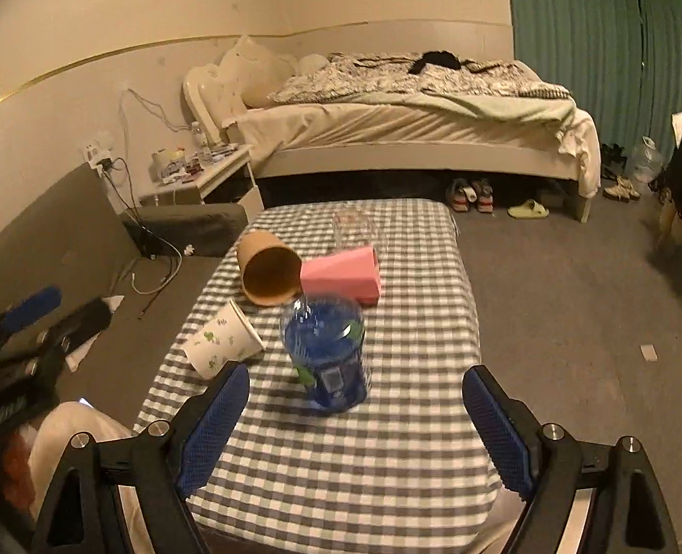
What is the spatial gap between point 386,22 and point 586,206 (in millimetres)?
2171

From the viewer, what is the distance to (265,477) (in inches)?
9.38

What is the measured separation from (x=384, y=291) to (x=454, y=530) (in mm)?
300

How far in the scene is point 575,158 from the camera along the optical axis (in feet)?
3.580

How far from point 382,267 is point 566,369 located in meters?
0.766

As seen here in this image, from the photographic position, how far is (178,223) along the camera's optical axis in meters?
0.922

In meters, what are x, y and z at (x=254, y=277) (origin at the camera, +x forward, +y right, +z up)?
(0.442, -0.127, 0.000)

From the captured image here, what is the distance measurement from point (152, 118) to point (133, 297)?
0.905m

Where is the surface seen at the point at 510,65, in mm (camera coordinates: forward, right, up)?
(1496, 1131, 1458)

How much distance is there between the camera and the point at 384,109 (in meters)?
1.247

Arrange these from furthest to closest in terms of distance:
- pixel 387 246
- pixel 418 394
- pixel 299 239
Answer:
pixel 299 239, pixel 387 246, pixel 418 394

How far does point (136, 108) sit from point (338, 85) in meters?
0.985

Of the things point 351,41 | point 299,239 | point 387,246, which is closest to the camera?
point 387,246

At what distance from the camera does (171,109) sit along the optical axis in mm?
1242

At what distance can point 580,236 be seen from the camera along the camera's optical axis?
1.209 metres

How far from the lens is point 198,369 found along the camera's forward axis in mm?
305

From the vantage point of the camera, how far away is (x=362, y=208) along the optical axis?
1.937ft

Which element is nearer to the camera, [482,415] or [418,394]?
[482,415]

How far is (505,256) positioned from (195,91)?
67.91 inches

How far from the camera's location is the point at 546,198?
1413mm

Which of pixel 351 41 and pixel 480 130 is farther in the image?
pixel 351 41

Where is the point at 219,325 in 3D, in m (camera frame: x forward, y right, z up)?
(0.316, -0.133, -0.052)
